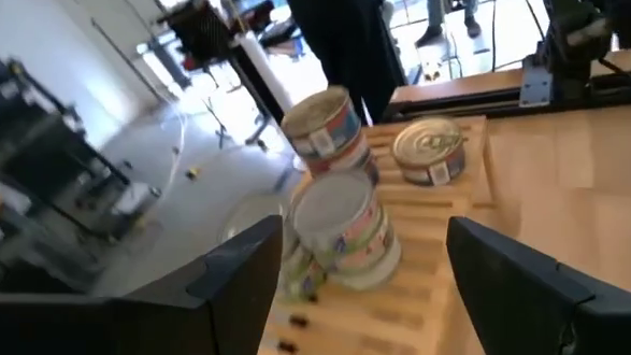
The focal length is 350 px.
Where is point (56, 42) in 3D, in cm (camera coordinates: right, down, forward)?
(-251.9, -131.5, 345.6)

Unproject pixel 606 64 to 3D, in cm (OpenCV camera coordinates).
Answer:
(52.5, -20.5, 59.9)

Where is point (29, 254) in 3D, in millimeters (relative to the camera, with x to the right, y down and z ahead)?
(-1863, 501, 2331)

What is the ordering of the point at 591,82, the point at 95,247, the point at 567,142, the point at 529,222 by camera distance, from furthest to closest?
1. the point at 95,247
2. the point at 591,82
3. the point at 567,142
4. the point at 529,222

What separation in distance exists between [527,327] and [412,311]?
0.869 ft

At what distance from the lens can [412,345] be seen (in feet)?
0.96

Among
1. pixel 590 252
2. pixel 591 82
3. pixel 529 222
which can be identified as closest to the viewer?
pixel 590 252

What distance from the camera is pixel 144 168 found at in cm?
328.4

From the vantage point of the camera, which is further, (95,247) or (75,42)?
(75,42)

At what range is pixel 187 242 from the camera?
2.19m

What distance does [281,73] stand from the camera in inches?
93.71

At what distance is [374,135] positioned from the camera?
0.54 metres

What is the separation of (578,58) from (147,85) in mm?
4283

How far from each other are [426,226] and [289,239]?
0.15m

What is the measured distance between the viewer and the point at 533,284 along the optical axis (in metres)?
0.07

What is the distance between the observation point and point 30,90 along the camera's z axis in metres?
2.25

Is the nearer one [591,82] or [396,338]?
[396,338]

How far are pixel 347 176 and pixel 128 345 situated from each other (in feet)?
1.00

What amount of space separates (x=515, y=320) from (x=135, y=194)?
3058mm

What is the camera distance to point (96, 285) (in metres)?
2.32

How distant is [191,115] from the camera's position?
391.0 cm

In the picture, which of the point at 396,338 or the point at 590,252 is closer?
the point at 396,338

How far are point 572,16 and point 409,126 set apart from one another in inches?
7.97
